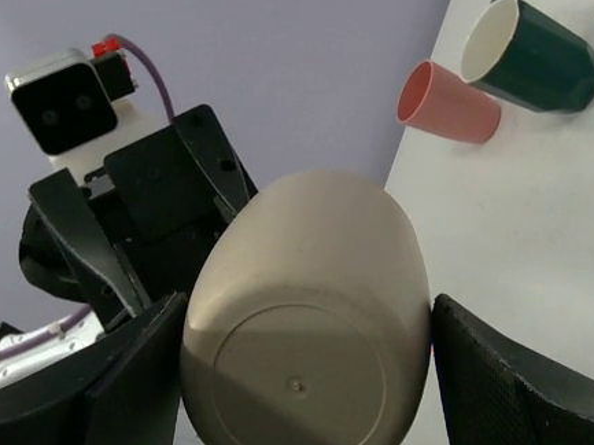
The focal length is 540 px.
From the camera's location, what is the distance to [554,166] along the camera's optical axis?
512 millimetres

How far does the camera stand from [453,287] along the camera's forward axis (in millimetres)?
611

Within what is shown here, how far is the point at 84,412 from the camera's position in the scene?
0.08 m

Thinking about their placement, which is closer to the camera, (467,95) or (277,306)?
(277,306)

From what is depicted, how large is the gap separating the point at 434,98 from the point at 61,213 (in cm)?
45.2

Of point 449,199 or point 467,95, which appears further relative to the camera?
point 449,199

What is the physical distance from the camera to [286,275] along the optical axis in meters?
0.11

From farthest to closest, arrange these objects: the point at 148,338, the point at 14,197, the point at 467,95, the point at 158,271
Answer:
the point at 14,197 > the point at 467,95 > the point at 158,271 > the point at 148,338

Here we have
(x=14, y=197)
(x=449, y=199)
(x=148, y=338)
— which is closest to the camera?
(x=148, y=338)

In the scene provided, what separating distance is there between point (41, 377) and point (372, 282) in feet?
0.21

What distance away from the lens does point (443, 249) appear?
658 mm

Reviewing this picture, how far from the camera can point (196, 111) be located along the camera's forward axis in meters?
0.27

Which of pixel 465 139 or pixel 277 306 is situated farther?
pixel 465 139

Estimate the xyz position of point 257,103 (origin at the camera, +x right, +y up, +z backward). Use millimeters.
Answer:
(-63, 190, -869)

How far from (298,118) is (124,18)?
0.991ft

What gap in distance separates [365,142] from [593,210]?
0.51 meters

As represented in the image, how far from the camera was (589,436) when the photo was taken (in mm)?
57

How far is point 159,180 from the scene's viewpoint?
0.26 metres

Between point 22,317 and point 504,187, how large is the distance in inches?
28.36

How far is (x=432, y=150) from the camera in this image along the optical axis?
2.528 feet

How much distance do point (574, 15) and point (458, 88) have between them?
0.14 meters

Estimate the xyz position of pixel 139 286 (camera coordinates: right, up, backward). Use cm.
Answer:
(-7.2, -2.9, -24.8)

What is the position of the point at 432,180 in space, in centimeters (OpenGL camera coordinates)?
(18.8, 5.8, -74.1)
